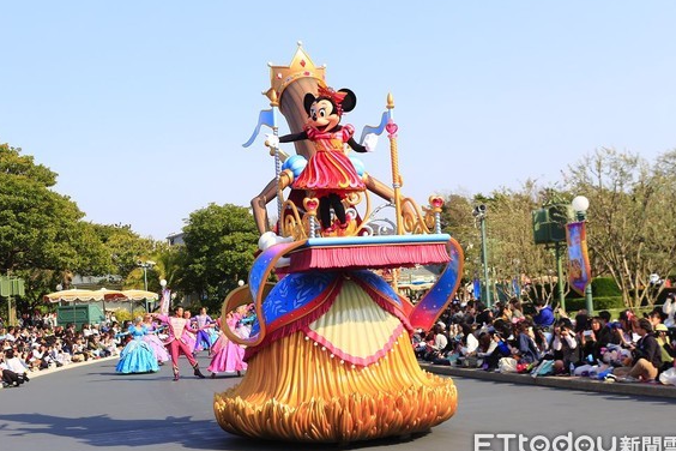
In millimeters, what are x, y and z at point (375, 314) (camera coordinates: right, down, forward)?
(403, 954, 9803)

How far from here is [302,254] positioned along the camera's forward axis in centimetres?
951

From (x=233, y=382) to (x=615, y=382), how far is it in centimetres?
845

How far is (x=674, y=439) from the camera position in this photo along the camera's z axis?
356 inches

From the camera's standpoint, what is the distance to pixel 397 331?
389 inches

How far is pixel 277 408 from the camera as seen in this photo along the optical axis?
361 inches

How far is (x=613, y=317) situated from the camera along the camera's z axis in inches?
1312

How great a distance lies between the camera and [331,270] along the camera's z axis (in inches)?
386

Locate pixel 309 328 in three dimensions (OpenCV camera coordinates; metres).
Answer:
(-0.29, 1.07, 9.56)

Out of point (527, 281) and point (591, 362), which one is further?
point (527, 281)

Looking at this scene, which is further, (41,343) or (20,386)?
(41,343)

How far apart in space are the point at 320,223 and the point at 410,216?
3.30 feet

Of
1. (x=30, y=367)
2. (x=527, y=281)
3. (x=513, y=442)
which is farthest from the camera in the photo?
(x=527, y=281)

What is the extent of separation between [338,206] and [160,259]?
55.1m

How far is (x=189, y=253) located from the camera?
61.8m

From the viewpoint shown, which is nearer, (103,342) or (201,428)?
(201,428)

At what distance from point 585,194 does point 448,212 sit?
24.4 metres

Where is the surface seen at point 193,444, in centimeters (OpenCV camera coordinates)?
(-165, 250, 1048)

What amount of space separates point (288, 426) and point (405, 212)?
2740 millimetres

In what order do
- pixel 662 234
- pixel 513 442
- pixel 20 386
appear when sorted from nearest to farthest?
pixel 513 442 < pixel 20 386 < pixel 662 234

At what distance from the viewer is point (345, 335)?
9.56 metres

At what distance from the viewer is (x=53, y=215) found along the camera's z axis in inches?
1841

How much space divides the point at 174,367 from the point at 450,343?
21.3 ft
